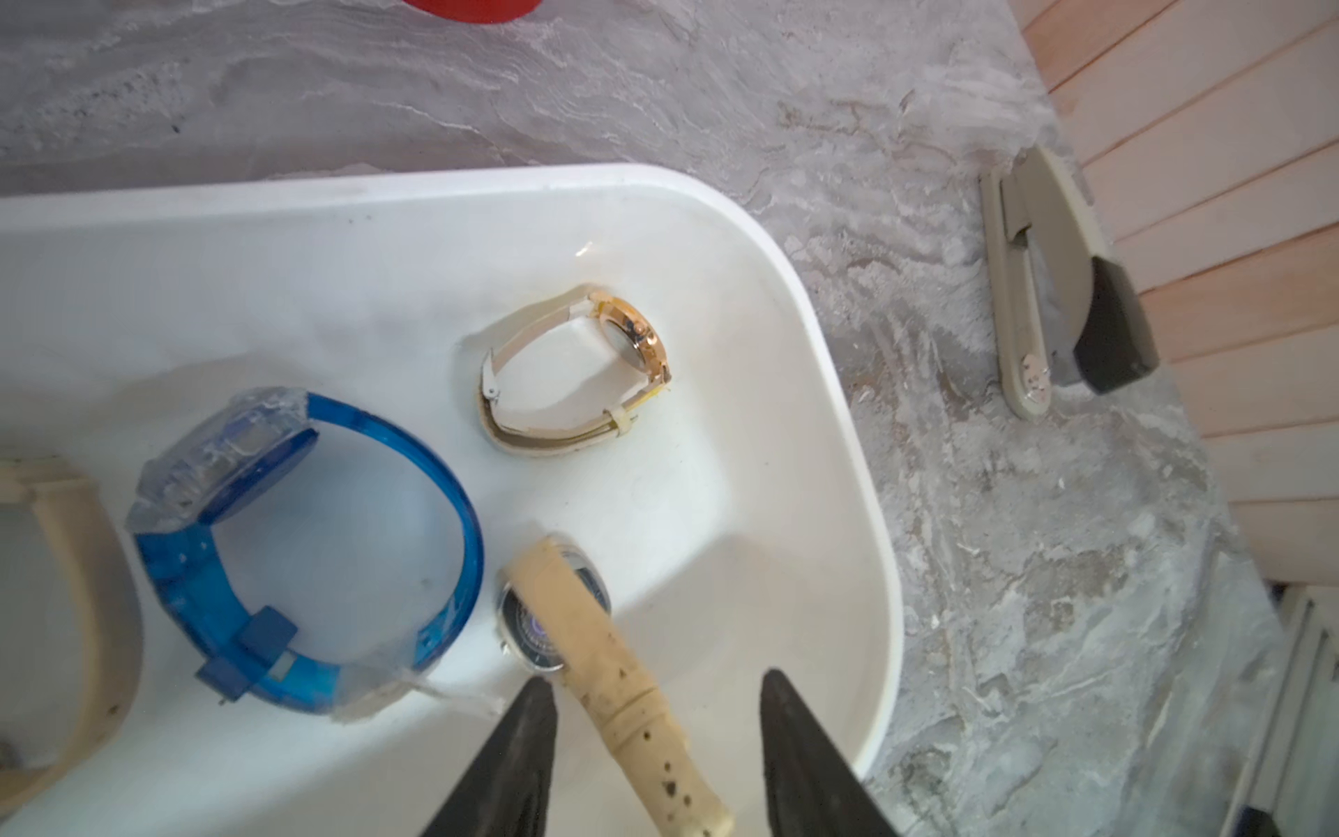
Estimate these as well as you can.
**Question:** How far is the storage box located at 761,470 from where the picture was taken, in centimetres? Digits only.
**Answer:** 16.1

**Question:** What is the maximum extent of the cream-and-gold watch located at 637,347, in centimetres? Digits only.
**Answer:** 6.1

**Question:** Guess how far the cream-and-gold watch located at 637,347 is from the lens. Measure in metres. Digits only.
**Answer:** 0.161

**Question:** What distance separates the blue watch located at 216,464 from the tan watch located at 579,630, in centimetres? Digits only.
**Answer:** 9.1

